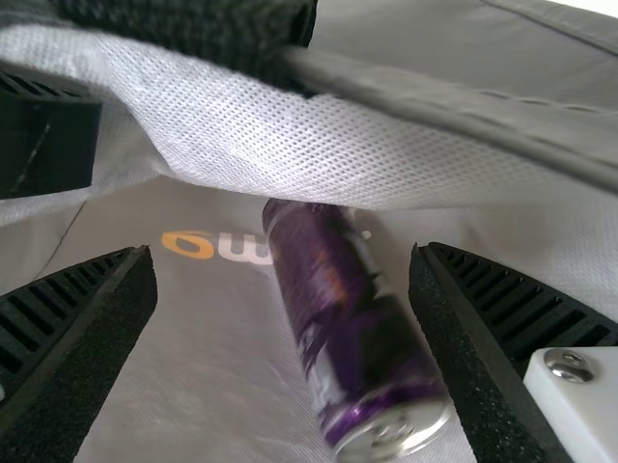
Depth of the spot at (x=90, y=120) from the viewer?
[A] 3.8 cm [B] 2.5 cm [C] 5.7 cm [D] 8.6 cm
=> D
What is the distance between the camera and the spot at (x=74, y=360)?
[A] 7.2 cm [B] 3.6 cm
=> A
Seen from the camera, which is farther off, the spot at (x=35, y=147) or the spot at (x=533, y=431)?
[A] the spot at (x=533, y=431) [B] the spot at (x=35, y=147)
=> B
